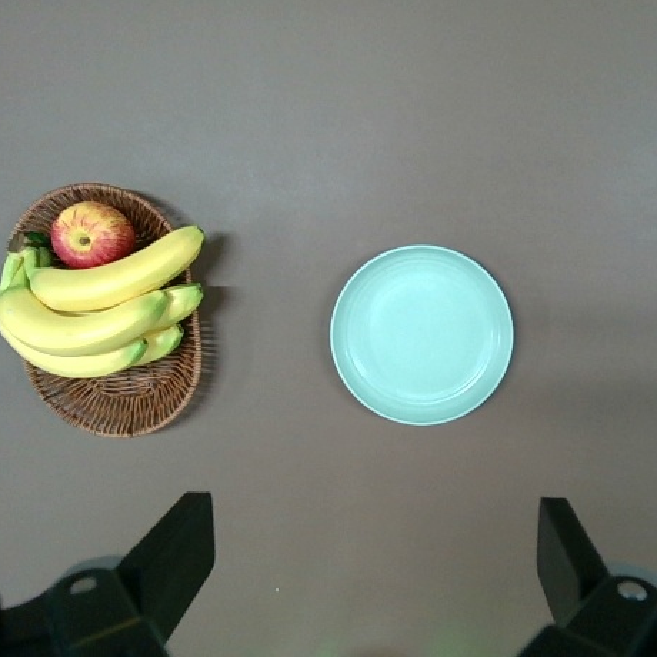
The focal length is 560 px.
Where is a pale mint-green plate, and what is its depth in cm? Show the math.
Position in the image: (422, 322)
Endpoints: (330, 335), (513, 335)
Span in pixels = 513 - 330 = 183 px
Real span ≈ 20.0 cm
Depth = focal length × real span / span in pixels = 560 × 20.0 / 183 = 61.2 cm
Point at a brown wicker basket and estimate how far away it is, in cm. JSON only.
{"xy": [129, 403], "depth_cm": 63.8}
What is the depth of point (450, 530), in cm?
66.0
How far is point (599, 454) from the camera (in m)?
0.64
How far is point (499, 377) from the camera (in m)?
0.61
